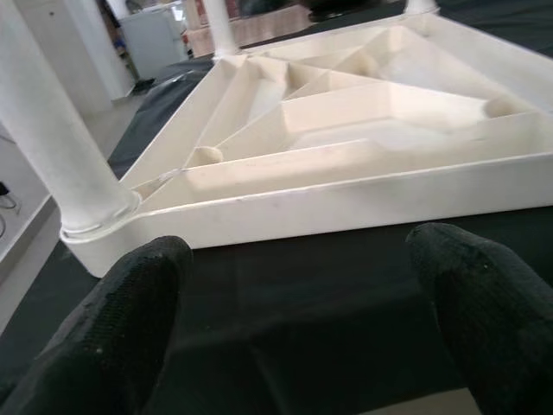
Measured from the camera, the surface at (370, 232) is 9 inches away.
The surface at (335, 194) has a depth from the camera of 8 inches.
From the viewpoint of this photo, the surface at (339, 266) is 8 inches away.
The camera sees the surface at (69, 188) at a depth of 8 inches.
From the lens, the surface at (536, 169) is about 8 inches away.
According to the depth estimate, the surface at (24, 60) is 7 inches from the camera.
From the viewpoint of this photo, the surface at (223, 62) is 23 inches away.
